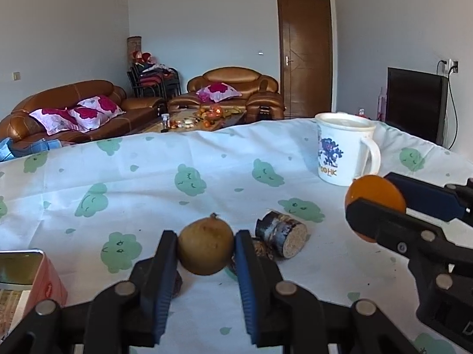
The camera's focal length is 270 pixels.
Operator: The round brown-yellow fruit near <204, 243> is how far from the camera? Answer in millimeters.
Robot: Approximately 107 millimeters.
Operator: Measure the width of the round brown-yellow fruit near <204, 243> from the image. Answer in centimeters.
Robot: Approximately 2.5 centimeters.
